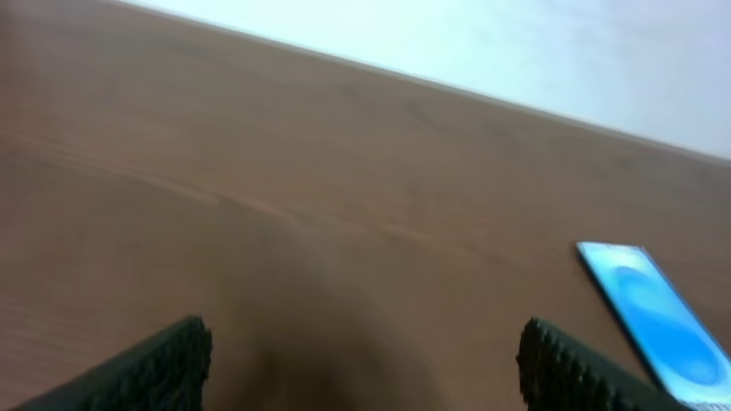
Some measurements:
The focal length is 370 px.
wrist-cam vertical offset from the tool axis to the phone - 14.4 cm down
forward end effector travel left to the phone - 12.0 cm
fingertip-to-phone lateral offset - 23.1 cm to the right
